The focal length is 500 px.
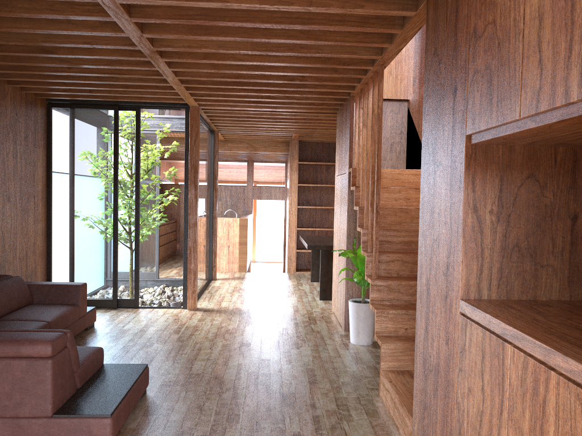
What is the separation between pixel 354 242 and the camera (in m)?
4.62

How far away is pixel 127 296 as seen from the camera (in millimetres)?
5741

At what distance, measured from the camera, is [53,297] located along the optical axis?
4508 millimetres

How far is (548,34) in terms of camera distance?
1.38m

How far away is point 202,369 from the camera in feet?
12.4

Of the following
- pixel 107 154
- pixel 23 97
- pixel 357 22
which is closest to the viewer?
pixel 357 22

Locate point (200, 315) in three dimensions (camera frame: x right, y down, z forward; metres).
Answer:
(-1.08, 1.03, 5.48)

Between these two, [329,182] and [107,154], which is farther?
[329,182]

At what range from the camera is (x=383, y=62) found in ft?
12.0

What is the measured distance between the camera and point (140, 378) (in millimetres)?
3093

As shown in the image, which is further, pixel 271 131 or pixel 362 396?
pixel 271 131

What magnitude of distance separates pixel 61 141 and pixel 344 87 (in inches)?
126

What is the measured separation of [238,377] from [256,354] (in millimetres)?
552

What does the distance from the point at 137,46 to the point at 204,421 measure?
245cm

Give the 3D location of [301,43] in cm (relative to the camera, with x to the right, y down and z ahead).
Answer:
(1, -114, 324)

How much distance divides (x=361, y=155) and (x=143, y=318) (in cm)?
281

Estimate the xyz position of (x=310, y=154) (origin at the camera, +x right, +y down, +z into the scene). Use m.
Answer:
(0.20, -1.19, 9.00)

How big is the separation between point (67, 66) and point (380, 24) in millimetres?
2508

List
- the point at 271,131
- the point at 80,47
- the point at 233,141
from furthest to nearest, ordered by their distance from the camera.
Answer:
1. the point at 233,141
2. the point at 271,131
3. the point at 80,47

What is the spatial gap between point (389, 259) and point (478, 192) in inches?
78.1

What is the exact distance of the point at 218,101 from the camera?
212 inches

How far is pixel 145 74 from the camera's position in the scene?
4228 mm

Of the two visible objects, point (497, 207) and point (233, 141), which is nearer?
point (497, 207)
